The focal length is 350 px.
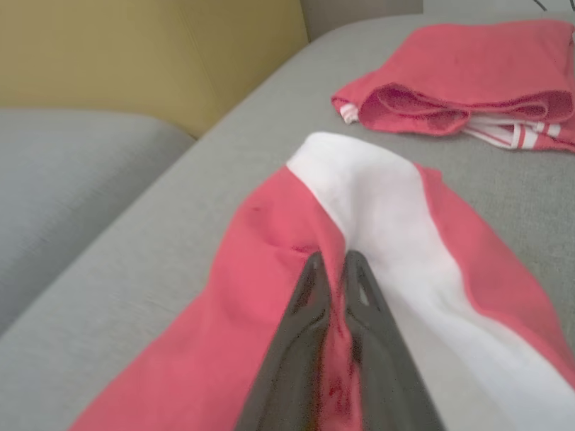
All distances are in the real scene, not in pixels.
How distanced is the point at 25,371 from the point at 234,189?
18.0 cm

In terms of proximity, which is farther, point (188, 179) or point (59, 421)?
point (188, 179)

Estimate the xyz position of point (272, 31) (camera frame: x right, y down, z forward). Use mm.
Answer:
(-24, -313, 607)

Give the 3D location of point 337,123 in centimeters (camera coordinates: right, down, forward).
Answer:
(4.6, -8.4, 31.6)

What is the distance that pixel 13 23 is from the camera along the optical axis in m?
0.670

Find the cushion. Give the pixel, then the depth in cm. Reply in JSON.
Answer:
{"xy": [99, 32], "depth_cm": 56.5}

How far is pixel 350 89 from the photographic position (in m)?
0.321

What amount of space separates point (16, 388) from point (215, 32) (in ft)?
1.576

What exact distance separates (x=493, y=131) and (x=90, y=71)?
0.652 metres

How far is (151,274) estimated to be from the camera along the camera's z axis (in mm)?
248

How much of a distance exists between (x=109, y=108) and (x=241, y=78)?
10.85 inches

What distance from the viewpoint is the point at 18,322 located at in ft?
0.893

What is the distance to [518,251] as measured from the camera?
176mm

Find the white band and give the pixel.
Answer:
(378, 196)

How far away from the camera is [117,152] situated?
51.1 centimetres

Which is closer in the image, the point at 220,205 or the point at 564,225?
the point at 564,225

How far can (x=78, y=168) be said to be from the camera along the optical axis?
48.8 cm

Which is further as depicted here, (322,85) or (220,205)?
(322,85)

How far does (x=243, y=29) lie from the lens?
21.91 inches
